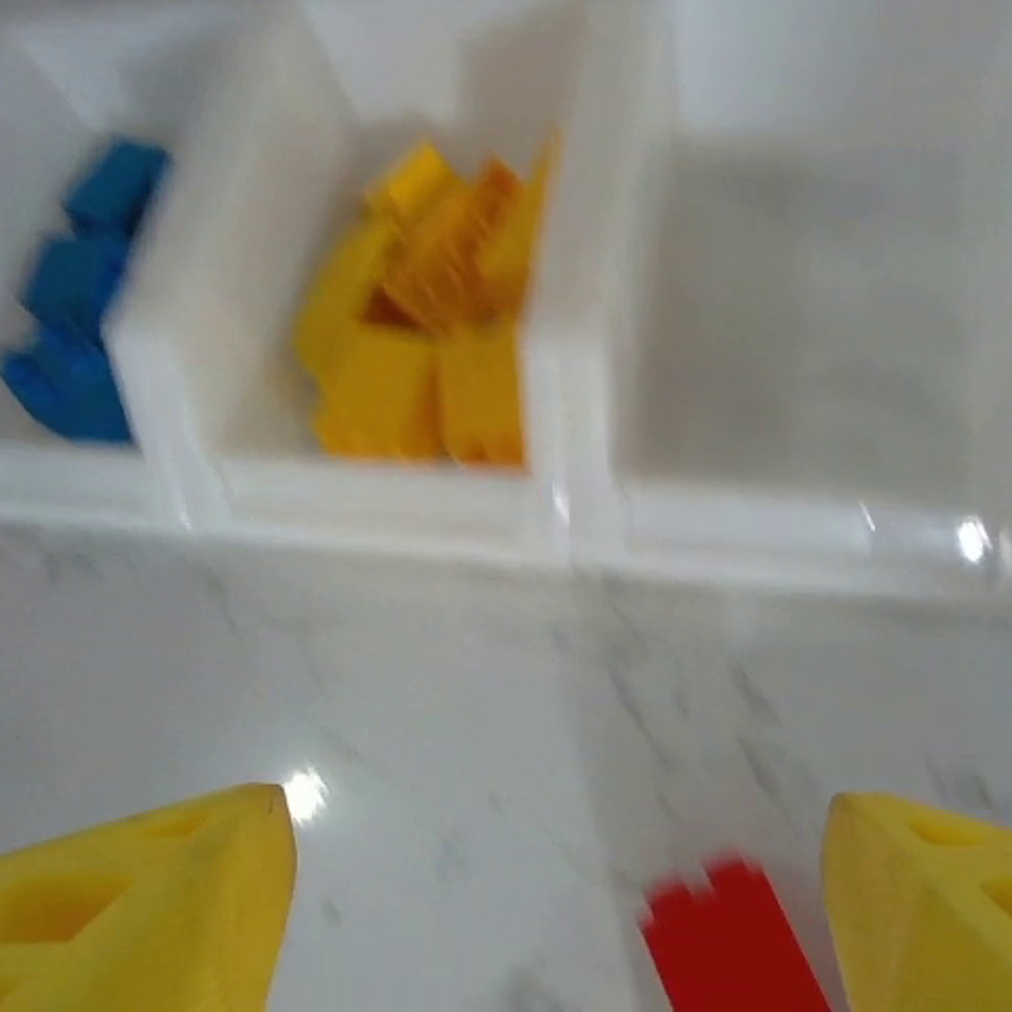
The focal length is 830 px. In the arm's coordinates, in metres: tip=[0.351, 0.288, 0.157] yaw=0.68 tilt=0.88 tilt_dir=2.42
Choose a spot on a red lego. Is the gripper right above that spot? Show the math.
Red lego: pixel (734, 949)
Where the gripper would land: (672, 870)
Offset right in the image ~ 0.015 m
Offset up in the image ~ -0.018 m
Image right, in the arm's axes = (cos(yaw), sin(yaw)) = (cos(0.68), sin(0.68)) = (0.778, 0.629)
Image up, in the arm's axes = (-sin(yaw), cos(yaw)) = (-0.629, 0.778)
Move = offset right * image right + offset up * image up = 0.015 * (0.778, 0.629) + (-0.018) * (-0.629, 0.778) = (0.023, -0.005) m
Goal = tip + move = (0.351, 0.288) + (0.023, -0.005) = (0.374, 0.283) m
Length of the move = sqrt(0.023**2 + (-0.005)**2) = 0.024 m
Lined up (within 0.02 m)? 0.024 >= 0.02, so no
